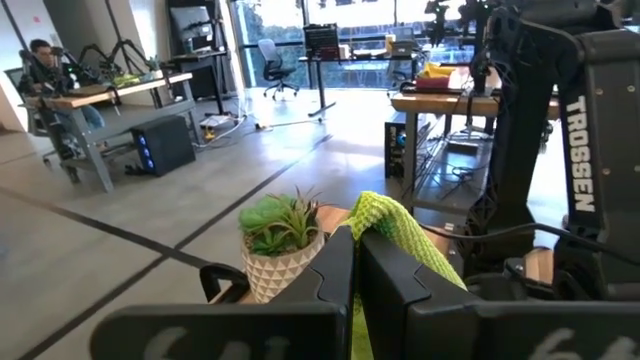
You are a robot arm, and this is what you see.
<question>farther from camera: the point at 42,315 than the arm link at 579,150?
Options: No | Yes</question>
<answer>Yes</answer>
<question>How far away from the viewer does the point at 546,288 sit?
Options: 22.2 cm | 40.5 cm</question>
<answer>40.5 cm</answer>
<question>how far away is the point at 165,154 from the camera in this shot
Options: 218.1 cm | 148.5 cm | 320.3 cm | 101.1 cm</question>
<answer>320.3 cm</answer>
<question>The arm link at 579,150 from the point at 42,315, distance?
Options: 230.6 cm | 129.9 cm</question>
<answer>230.6 cm</answer>
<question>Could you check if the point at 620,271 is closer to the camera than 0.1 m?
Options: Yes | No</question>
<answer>No</answer>
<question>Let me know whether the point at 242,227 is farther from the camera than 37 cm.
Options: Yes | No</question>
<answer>Yes</answer>
